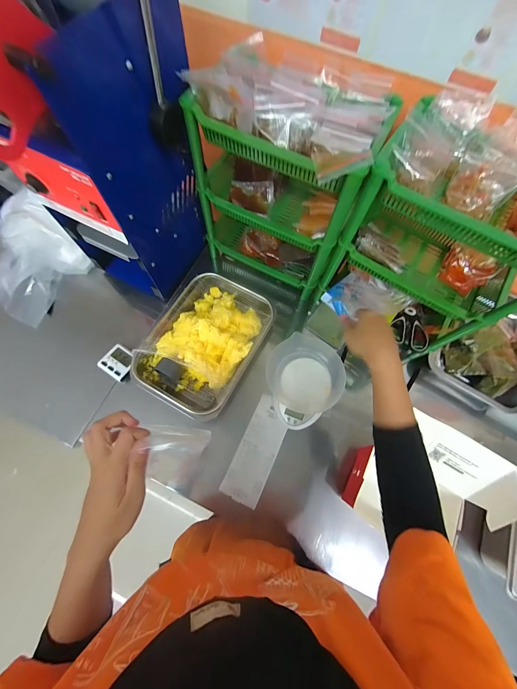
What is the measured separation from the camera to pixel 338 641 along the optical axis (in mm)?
209

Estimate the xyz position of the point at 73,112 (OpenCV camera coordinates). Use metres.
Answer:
(-0.204, -0.255, 0.283)

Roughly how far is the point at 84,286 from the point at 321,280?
62.6 centimetres

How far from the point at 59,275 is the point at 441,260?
2.938 feet

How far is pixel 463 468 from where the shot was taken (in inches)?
17.88

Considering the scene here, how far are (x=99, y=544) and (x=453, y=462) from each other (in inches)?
21.17

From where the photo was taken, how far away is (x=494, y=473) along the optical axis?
430mm

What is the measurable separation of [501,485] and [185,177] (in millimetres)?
789

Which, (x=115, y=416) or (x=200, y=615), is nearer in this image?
(x=200, y=615)

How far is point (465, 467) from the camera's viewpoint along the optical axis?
453 millimetres

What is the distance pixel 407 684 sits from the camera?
17.8 cm

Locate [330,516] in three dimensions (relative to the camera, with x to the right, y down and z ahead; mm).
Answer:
(139, 333, 499)

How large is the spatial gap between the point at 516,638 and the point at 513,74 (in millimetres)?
924

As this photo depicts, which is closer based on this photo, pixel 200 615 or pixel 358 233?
pixel 200 615

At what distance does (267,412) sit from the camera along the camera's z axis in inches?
22.12

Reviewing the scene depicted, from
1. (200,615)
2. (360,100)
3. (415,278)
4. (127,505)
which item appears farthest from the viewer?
(415,278)

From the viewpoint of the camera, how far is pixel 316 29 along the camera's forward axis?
43.4cm

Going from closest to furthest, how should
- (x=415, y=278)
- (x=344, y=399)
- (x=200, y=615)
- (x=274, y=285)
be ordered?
1. (x=200, y=615)
2. (x=415, y=278)
3. (x=344, y=399)
4. (x=274, y=285)

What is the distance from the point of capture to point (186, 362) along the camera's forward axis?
53.0cm

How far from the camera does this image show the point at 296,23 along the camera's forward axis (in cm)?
43.6

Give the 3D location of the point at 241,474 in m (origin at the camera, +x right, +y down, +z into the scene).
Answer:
(-0.033, 0.259, 0.512)

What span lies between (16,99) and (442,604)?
634 mm

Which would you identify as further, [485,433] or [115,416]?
[485,433]
